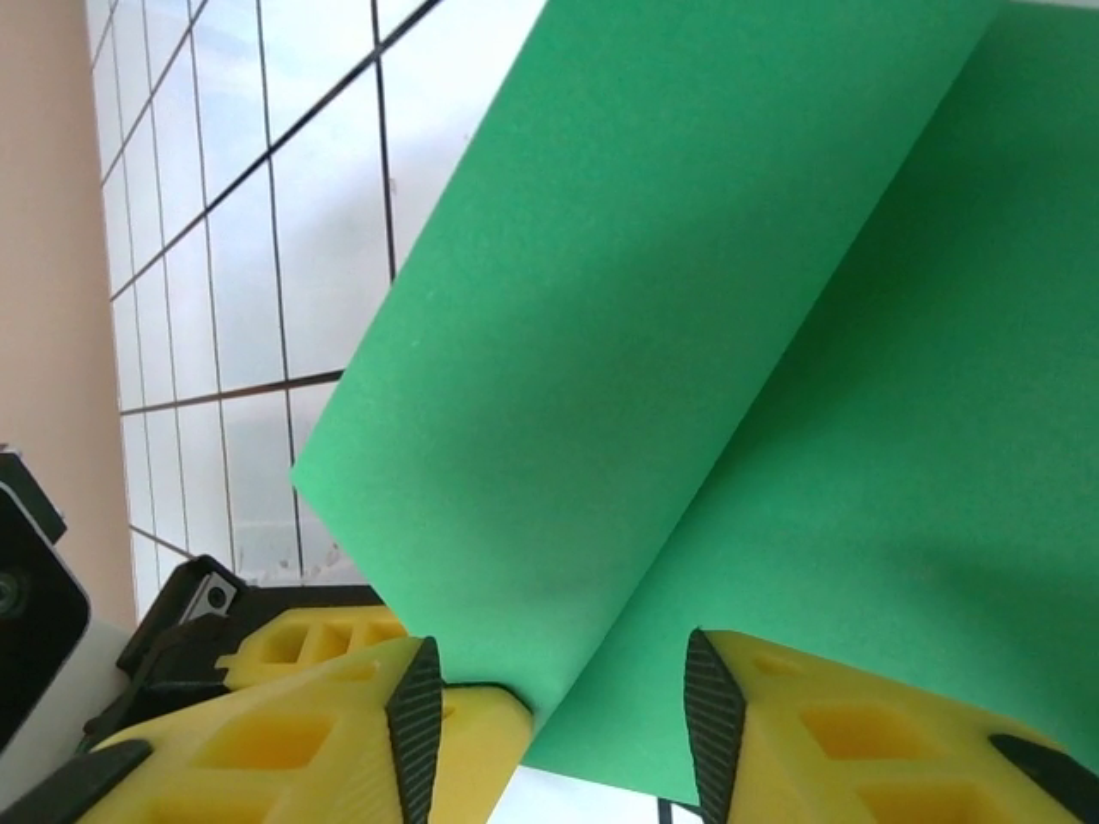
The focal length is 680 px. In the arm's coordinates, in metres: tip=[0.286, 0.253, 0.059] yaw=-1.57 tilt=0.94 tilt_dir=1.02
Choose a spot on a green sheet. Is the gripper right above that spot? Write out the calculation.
Green sheet: pixel (895, 515)
Going straight down, the gripper lands at: (764, 597)
Offset right in the picture ≈ 0.023 m
Offset up in the picture ≈ 0.018 m
Picture right, in the arm's axes = (cos(yaw), sin(yaw)) = (cos(-1.57), sin(-1.57)) = (0.001, -1.000)
Picture up, in the arm's axes = (-sin(yaw), cos(yaw)) = (1.000, 0.001)
Move = offset right × picture right + offset up × picture up = 0.023 × (0.001, -1.000) + 0.018 × (1.000, 0.001) = (0.018, -0.023) m
Target = tip + move = (0.286, 0.253) + (0.018, -0.023) = (0.304, 0.230) m
Length of the move = √(0.018² + (-0.023)²) = 0.029 m
Lined up (within 0.02 m)? 0.029 ≥ 0.02, so no
